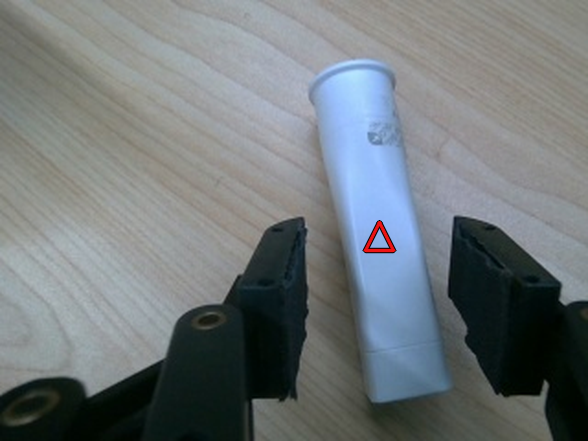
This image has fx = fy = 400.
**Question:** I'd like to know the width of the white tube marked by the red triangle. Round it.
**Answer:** About 0.02m.

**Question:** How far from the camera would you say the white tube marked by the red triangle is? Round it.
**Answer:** That's 0.10m.

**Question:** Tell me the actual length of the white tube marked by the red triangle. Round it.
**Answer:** Looks like 0.09m.

